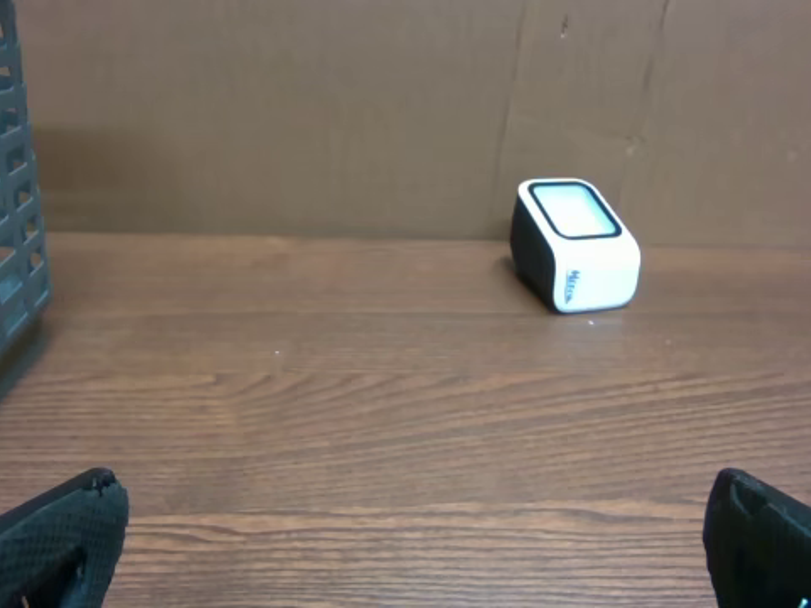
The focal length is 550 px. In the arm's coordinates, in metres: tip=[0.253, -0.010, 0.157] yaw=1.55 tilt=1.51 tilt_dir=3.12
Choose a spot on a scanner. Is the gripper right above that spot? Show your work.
Scanner: at (578, 245)
Where the gripper would land: below the image
Gap right in the image ≈ 0.158 m
Gap up in the image ≈ 0.382 m
Image right, in the arm's axes = (cos(yaw), sin(yaw)) = (cos(1.55), sin(1.55)) = (0.021, 1.000)
Image up, in the arm's axes = (-sin(yaw), cos(yaw)) = (-1.000, 0.021)
Move = gap right × image right + gap up × image up = 0.158 × (0.021, 1.000) + 0.382 × (-1.000, 0.021) = (-0.379, 0.166) m
New position = tip + move = (0.253, -0.010) + (-0.379, 0.166) = (-0.126, 0.156) m
Distance to move = √((-0.379)² + 0.166²) = 0.414 m
Lined up (within 0.02 m)? 0.414 ≥ 0.02, so no
